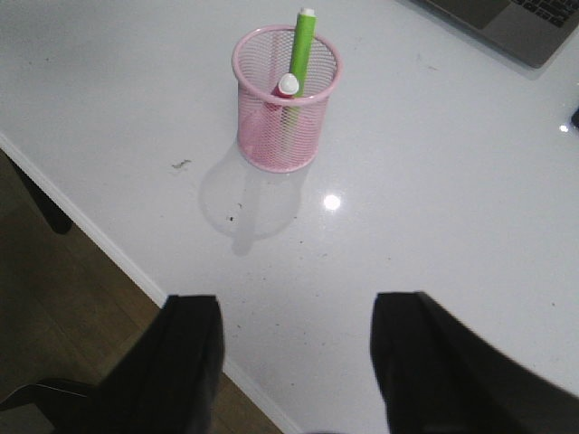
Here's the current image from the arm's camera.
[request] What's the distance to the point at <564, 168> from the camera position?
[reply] 45.7 cm
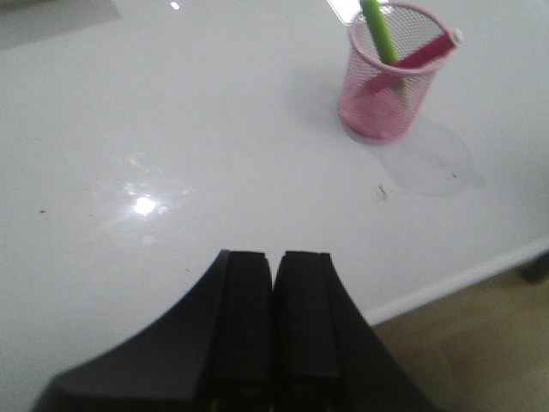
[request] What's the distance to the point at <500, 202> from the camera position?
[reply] 39.7 cm
